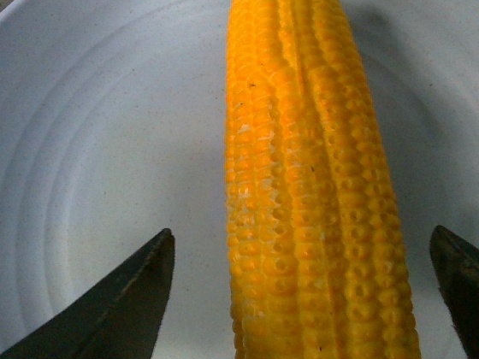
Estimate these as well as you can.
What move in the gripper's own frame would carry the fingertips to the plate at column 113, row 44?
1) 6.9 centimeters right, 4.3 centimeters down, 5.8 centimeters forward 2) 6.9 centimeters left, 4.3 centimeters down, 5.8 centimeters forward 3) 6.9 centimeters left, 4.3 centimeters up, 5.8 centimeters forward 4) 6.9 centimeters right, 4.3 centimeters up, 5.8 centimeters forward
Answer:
3)
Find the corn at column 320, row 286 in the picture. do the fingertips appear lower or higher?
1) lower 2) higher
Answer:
2)
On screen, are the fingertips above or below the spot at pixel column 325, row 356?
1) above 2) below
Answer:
1)
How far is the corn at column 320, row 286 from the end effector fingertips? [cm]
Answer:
2.4 centimeters
